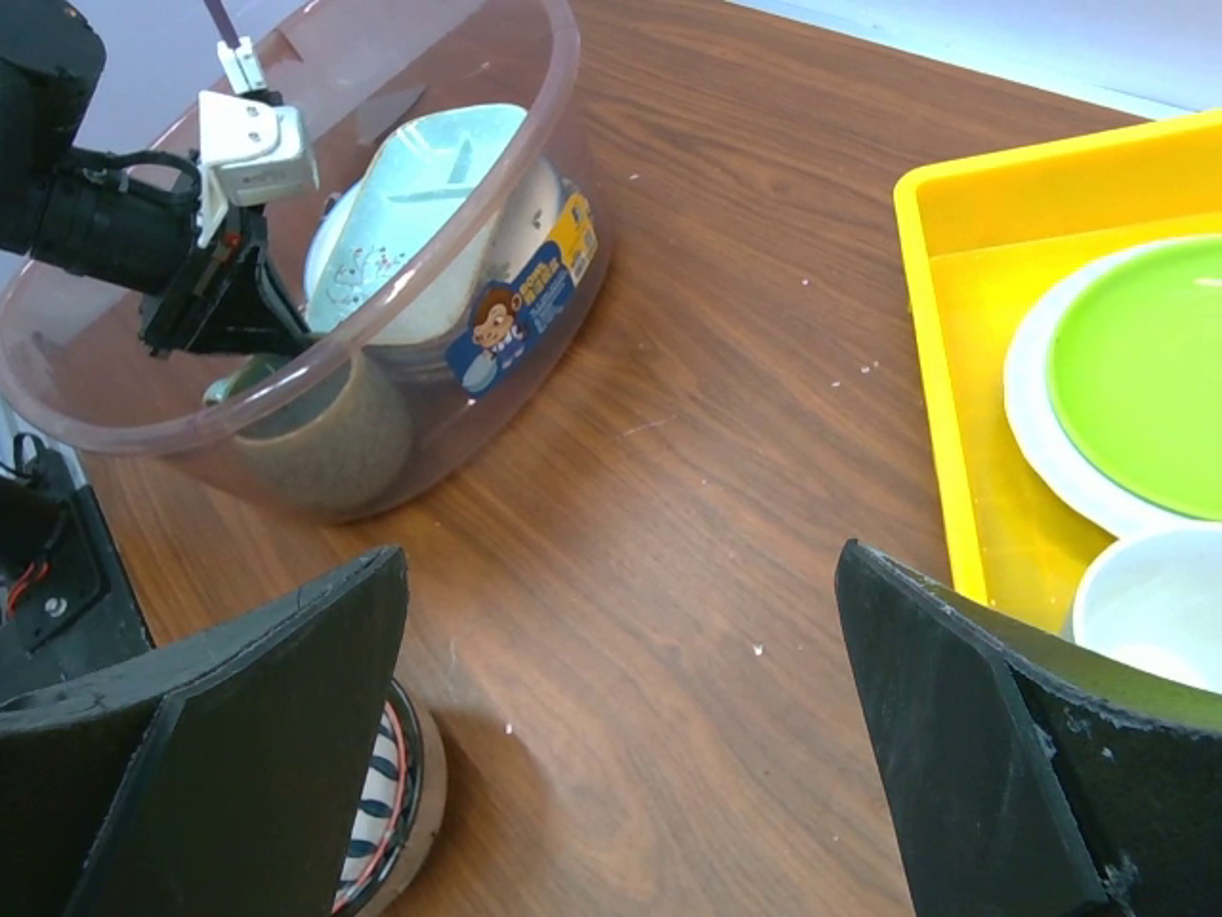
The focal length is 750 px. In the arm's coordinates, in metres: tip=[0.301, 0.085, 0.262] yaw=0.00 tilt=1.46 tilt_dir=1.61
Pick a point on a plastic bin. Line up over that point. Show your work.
Plastic bin: pixel (337, 434)
Going straight down, the gripper lands at: (789, 785)
Gap right in the image ≈ -0.216 m
Gap up in the image ≈ 0.179 m
Image right, in the arm's axes = (cos(yaw), sin(yaw)) = (cos(0.00), sin(0.00)) = (1.000, 0.000)
Image up, in the arm's axes = (-sin(yaw), cos(yaw)) = (0.000, 1.000)
Move = gap right × image right + gap up × image up = -0.216 × (1.000, 0.000) + 0.179 × (0.000, 1.000) = (-0.216, 0.179) m
New position = tip + move = (0.301, 0.085) + (-0.216, 0.179) = (0.085, 0.264) m
Distance to move = √((-0.216)² + 0.179²) = 0.281 m
Lined up before moving (within 0.02 m)? 0.281 ≥ 0.02, so no
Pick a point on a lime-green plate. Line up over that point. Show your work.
Lime-green plate: pixel (1135, 354)
Going straight down, the gripper lands at: (789, 785)
Gap right in the image ≈ 0.192 m
Gap up in the image ≈ 0.175 m
Image right, in the arm's axes = (cos(yaw), sin(yaw)) = (cos(0.00), sin(0.00)) = (1.000, 0.000)
Image up, in the arm's axes = (-sin(yaw), cos(yaw)) = (0.000, 1.000)
Move = gap right × image right + gap up × image up = 0.192 × (1.000, 0.000) + 0.175 × (0.000, 1.000) = (0.192, 0.175) m
New position = tip + move = (0.301, 0.085) + (0.192, 0.175) = (0.493, 0.260) m
Distance to move = √(0.192² + 0.175²) = 0.260 m
Lined up before moving (within 0.02 m)? 0.260 ≥ 0.02, so no
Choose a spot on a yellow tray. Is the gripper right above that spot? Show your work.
Yellow tray: pixel (999, 224)
Going straight down, the gripper lands at: (789, 785)
Gap right in the image ≈ 0.162 m
Gap up in the image ≈ 0.293 m
Image right, in the arm's axes = (cos(yaw), sin(yaw)) = (cos(0.00), sin(0.00)) = (1.000, 0.000)
Image up, in the arm's axes = (-sin(yaw), cos(yaw)) = (0.000, 1.000)
Move = gap right × image right + gap up × image up = 0.162 × (1.000, 0.000) + 0.293 × (0.000, 1.000) = (0.162, 0.293) m
New position = tip + move = (0.301, 0.085) + (0.162, 0.293) = (0.463, 0.378) m
Distance to move = √(0.162² + 0.293²) = 0.335 m
Lined up (within 0.02 m)? 0.335 ≥ 0.02, so no
